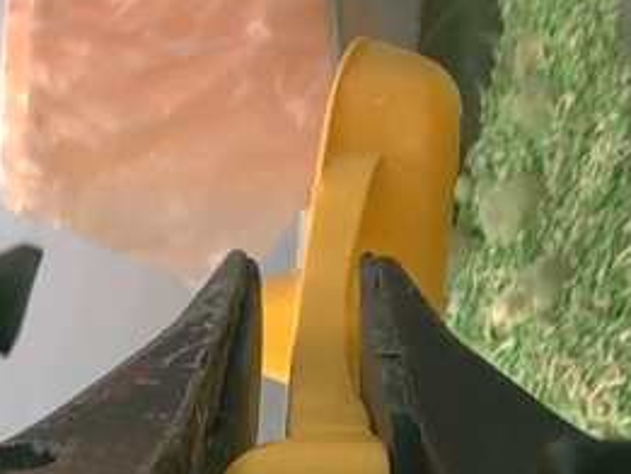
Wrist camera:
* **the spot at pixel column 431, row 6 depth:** 38.6 cm
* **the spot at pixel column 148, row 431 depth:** 8.2 cm
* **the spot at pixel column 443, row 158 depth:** 21.4 cm
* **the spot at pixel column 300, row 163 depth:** 56.3 cm
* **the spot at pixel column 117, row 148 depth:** 54.0 cm
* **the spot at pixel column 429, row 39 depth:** 38.8 cm
